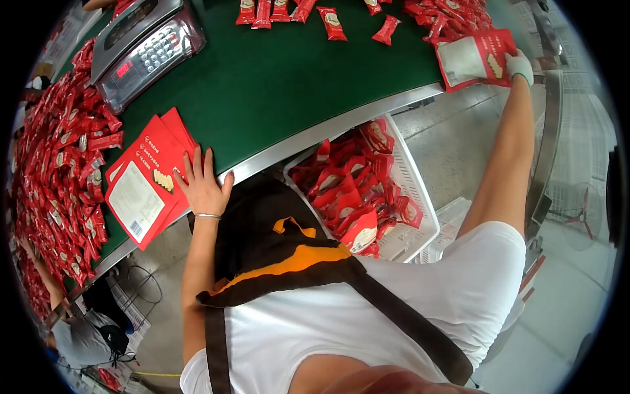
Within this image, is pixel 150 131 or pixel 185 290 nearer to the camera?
pixel 185 290

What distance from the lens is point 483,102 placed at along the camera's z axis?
1.197m

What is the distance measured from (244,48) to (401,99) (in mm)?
428

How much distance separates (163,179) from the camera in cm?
38.1

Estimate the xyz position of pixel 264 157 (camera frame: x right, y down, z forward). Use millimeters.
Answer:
(-109, -87, 426)

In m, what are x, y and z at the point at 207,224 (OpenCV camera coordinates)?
(-0.225, 0.059, 0.383)

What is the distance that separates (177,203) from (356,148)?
75.6cm

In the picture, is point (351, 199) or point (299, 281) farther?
point (351, 199)

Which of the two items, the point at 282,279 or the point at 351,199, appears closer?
the point at 282,279

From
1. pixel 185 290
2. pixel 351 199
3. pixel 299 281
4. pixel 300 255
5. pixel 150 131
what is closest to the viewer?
pixel 299 281

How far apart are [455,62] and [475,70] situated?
2.73 inches

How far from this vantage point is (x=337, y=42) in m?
0.401

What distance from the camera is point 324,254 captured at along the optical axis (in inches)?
10.18

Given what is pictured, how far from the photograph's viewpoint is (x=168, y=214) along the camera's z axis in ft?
1.283

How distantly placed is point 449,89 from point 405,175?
0.464 metres

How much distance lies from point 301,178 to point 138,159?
0.563 m

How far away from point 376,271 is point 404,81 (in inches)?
22.47

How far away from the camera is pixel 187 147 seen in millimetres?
379

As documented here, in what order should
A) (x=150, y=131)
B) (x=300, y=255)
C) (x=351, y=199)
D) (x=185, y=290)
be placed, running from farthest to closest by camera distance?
(x=351, y=199)
(x=150, y=131)
(x=185, y=290)
(x=300, y=255)

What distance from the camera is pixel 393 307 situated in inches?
6.59

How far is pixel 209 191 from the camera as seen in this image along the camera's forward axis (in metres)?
0.382

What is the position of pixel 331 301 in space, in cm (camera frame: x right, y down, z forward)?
(1.8, 10.9, 19.1)

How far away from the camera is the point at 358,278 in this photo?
0.210 m
